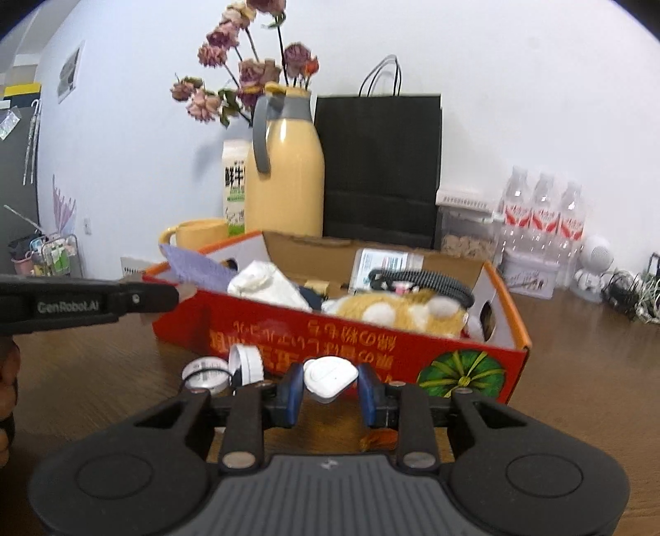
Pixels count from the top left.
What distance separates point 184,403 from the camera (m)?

~0.079 m

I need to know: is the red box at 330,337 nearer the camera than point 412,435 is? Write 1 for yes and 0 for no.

0

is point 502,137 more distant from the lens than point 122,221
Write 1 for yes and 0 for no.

0

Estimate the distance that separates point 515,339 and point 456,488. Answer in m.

~0.175 m

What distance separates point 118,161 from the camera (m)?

~0.952 m

